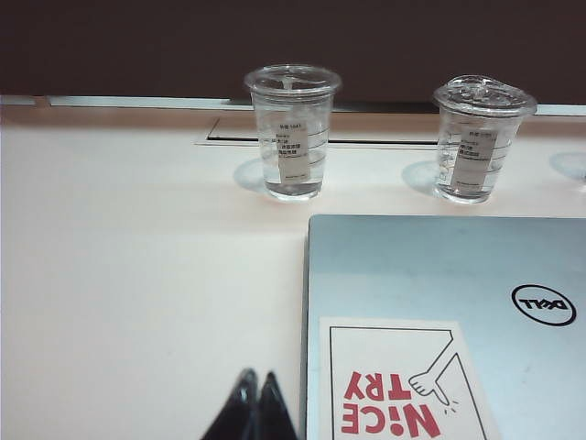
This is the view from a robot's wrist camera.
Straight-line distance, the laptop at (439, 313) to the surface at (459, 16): 488 mm.
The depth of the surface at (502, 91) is 411 mm.
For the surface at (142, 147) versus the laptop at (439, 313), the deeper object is the surface at (142, 147).
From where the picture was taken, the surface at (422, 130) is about 632 mm away.
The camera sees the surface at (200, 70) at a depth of 659 mm.
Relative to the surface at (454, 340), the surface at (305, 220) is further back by 154 mm.
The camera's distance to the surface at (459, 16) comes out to 594 mm.
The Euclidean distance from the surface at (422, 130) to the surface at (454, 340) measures 436 mm.
